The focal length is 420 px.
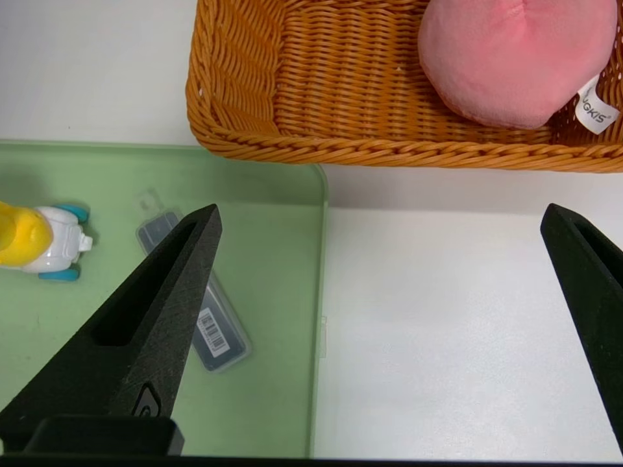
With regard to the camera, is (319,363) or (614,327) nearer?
(614,327)

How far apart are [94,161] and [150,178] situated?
5.1 cm

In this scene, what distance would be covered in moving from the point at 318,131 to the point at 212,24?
4.12 inches

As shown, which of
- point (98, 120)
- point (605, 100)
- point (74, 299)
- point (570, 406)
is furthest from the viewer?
point (98, 120)

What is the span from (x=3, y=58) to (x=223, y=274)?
0.915ft

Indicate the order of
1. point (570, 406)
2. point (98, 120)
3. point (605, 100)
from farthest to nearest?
point (98, 120) → point (570, 406) → point (605, 100)

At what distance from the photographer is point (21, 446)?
6.2 cm

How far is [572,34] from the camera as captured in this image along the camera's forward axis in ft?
0.774

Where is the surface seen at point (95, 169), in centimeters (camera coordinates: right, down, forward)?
(-17.6, -5.2, 35.8)

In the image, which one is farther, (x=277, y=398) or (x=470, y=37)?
(x=277, y=398)

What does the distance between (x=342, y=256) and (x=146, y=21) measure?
27.0 cm

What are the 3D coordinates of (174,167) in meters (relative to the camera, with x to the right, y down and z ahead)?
(-0.111, -0.054, 0.352)

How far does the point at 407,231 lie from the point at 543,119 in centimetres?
12.2

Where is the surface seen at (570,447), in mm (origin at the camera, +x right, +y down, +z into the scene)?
(185, 153, 283)

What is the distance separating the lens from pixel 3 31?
393 millimetres

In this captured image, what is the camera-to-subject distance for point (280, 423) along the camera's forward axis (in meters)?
0.307

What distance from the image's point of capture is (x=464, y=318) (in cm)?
30.8

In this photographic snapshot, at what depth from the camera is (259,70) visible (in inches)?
12.93

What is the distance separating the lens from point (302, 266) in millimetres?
326

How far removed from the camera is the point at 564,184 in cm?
32.0

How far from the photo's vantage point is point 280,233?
13.09 inches

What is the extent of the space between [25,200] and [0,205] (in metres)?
0.066

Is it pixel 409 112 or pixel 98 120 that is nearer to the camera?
pixel 409 112
